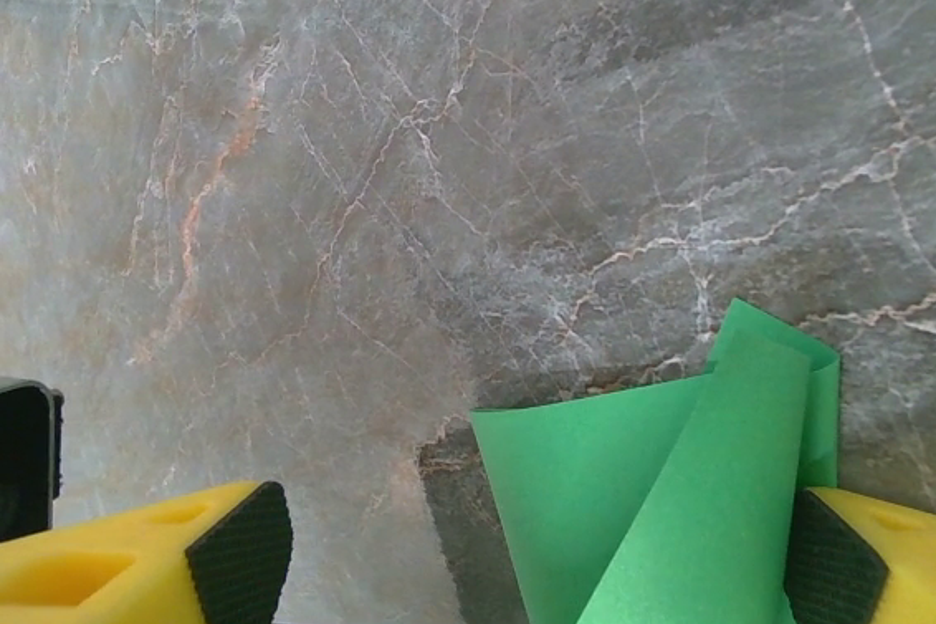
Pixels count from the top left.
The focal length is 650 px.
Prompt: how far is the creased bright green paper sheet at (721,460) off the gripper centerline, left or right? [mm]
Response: right 23 millimetres

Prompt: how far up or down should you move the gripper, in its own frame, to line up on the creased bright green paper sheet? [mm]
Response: up 14 millimetres

